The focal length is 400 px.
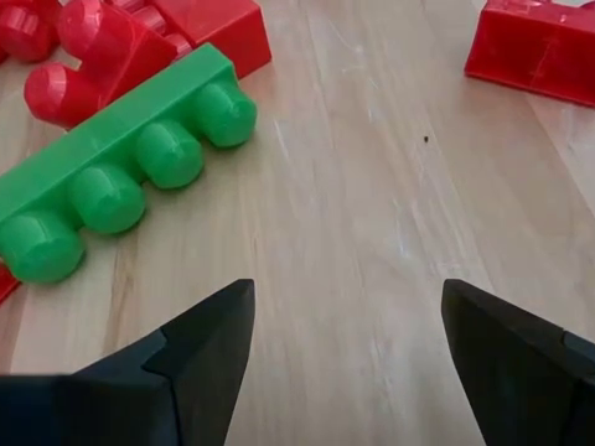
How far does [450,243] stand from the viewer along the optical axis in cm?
15.9

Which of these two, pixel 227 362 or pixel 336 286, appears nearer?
pixel 227 362

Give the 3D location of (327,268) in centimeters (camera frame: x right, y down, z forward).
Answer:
(1.2, 1.8, 16.2)

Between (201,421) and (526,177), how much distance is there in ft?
0.526

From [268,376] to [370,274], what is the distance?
0.177 ft

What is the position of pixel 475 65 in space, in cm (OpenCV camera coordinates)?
(8.8, -7.8, 19.5)

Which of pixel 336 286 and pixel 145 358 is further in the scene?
pixel 336 286

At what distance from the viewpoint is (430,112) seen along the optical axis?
19.3cm

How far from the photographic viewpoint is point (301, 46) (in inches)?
9.09

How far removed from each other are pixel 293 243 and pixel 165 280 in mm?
56

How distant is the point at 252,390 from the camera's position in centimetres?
14.3

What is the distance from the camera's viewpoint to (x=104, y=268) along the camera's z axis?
178 mm

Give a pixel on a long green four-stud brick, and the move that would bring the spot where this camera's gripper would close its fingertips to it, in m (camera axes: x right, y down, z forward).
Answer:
[104, 180], offset (-0.093, -0.037, 0.059)

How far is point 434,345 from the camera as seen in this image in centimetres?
14.1

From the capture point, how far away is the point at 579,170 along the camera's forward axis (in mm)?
166

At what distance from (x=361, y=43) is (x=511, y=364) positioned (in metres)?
0.198

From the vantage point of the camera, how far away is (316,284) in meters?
0.159

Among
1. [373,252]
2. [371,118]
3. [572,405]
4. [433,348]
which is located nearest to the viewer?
[572,405]
